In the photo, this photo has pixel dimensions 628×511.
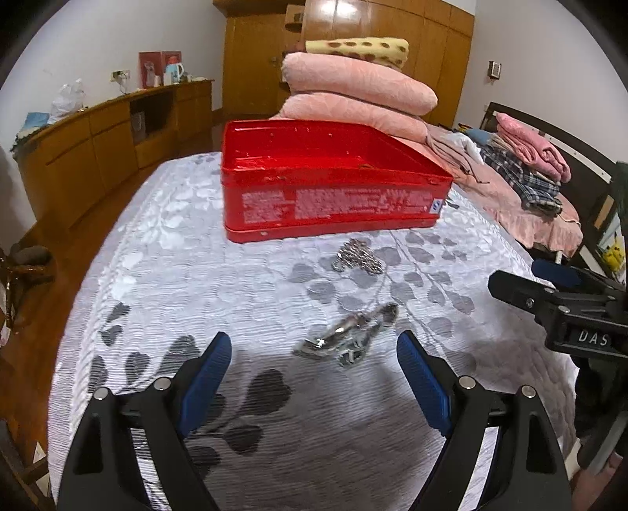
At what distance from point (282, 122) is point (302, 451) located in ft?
1.311

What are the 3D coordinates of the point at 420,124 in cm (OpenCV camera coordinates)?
(45.7, -62.0, 83.4)

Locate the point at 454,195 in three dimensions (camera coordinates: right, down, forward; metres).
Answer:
(0.247, -0.127, 0.361)

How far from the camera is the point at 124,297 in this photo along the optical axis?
0.144m

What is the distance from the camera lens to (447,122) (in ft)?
8.587

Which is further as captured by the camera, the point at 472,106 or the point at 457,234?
the point at 472,106

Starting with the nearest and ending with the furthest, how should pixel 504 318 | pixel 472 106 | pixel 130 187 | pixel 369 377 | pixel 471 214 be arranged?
pixel 369 377, pixel 504 318, pixel 471 214, pixel 130 187, pixel 472 106

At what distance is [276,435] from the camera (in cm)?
10.1

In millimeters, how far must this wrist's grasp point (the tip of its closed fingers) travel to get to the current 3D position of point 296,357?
22

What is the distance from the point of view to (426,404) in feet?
0.240

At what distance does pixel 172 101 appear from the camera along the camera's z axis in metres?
1.441

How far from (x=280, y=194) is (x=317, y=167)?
36 mm

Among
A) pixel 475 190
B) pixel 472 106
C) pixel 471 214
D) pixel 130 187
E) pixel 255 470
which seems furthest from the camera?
pixel 472 106

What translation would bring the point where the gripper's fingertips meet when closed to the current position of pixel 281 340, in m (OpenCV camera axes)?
(-0.020, 0.010, 0.013)

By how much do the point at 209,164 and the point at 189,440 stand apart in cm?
36.4

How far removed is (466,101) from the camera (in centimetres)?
216.8

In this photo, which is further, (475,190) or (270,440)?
(475,190)

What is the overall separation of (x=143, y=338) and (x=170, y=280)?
0.053 metres

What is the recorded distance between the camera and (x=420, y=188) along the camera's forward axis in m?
0.220

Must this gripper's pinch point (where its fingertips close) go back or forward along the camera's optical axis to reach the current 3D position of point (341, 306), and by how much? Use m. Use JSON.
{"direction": "forward", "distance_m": 0.038}

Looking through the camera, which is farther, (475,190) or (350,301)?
(475,190)

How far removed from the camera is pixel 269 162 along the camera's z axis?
35.4cm

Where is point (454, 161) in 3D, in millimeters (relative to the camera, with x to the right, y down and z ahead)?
(552, -419, 768)

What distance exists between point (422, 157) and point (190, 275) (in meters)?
0.302

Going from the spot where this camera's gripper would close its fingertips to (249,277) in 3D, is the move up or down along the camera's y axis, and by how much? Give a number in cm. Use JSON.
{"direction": "up", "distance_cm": 2.8}

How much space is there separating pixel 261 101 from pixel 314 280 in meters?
3.906

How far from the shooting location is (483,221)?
0.310 metres
